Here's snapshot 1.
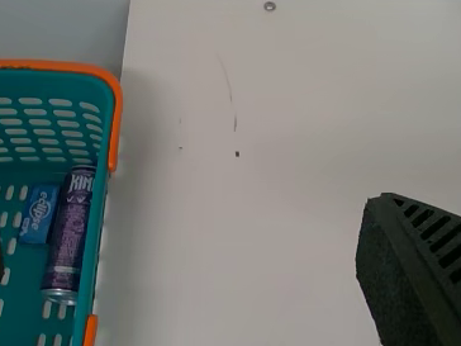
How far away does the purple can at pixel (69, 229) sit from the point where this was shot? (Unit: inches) 21.8 inches
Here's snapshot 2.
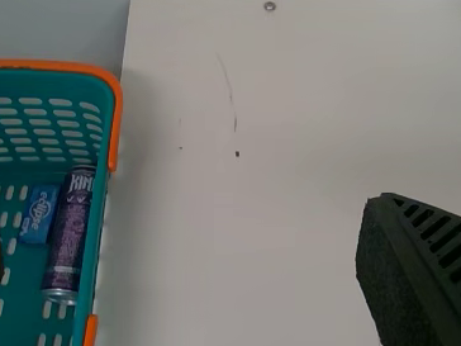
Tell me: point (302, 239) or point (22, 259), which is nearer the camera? Point (302, 239)
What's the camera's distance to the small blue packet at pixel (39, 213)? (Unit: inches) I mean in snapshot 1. 23.4 inches
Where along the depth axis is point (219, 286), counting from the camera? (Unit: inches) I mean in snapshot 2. 17.4 inches
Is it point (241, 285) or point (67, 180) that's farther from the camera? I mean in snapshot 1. Point (67, 180)
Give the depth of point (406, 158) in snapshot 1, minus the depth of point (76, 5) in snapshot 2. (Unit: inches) -4.2 inches
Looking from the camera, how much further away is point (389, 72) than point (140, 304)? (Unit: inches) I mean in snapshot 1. 4.8 inches
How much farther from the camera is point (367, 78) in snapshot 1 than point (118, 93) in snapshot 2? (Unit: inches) 3.5 inches
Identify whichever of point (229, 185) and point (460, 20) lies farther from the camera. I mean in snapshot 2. Point (460, 20)
